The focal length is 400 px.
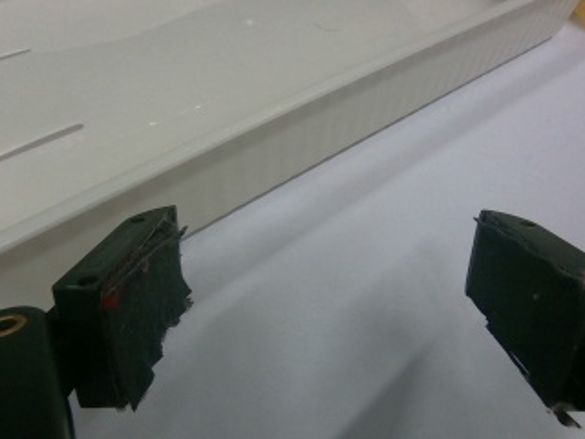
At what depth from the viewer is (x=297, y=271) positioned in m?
0.13

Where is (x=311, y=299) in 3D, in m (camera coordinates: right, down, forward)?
(0.006, 0.025, 0.124)

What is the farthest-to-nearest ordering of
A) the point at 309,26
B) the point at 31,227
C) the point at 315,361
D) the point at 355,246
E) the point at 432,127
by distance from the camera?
the point at 309,26 → the point at 432,127 → the point at 355,246 → the point at 315,361 → the point at 31,227

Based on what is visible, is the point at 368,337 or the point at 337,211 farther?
the point at 337,211

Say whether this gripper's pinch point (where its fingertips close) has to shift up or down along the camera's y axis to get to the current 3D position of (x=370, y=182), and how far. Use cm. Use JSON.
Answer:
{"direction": "up", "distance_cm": 2.2}

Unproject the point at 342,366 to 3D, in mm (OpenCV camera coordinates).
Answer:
(14, 42, 113)

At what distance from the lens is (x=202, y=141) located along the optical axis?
11.0cm

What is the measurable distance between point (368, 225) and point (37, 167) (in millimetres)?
126

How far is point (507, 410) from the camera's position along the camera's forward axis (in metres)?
0.11

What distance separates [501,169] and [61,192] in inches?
6.67

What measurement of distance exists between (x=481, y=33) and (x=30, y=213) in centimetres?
18.9

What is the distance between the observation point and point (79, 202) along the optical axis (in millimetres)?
97

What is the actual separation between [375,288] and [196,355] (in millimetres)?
58

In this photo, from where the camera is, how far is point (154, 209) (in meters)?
0.11

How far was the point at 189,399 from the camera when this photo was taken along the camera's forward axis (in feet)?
0.35

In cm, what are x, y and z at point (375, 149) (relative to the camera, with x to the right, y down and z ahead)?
(3.4, -2.9, 16.3)

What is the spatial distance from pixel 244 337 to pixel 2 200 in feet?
0.33

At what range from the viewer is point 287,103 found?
12.0 cm

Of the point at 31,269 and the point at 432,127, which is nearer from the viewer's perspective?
the point at 31,269

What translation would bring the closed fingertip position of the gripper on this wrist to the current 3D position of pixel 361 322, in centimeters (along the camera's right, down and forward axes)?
(1.2, 2.4, 0.6)

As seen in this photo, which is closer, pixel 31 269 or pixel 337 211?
pixel 31 269

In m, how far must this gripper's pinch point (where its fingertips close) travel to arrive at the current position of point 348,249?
0.02

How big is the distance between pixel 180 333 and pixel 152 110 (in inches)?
3.95

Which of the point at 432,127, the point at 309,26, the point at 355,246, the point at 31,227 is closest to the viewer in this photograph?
the point at 31,227

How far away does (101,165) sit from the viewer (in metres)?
0.15

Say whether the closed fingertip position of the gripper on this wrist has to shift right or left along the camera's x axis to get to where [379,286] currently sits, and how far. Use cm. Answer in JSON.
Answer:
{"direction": "right", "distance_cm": 1.9}

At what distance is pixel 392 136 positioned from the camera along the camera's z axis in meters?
0.17
